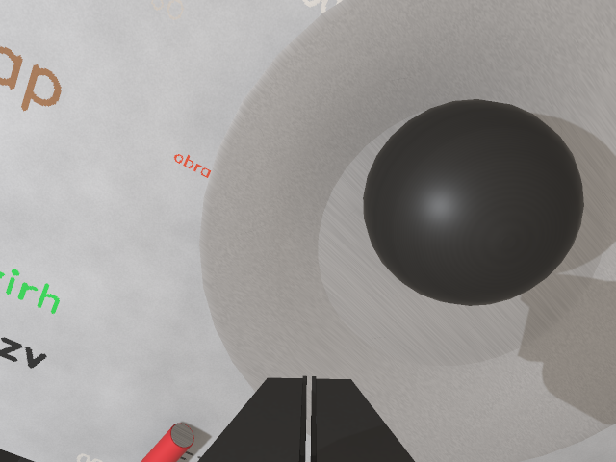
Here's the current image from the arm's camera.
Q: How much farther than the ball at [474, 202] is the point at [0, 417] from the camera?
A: 11.6 centimetres.
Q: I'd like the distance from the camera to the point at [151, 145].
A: 17.2 centimetres.
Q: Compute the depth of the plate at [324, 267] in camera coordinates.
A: 18.7 centimetres.
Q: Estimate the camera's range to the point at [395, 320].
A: 19.7 centimetres.
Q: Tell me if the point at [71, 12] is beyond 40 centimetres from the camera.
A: No.
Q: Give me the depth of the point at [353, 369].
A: 20.1 centimetres.
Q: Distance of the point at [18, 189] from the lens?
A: 17.9 centimetres.
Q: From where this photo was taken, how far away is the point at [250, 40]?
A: 15.8 centimetres.
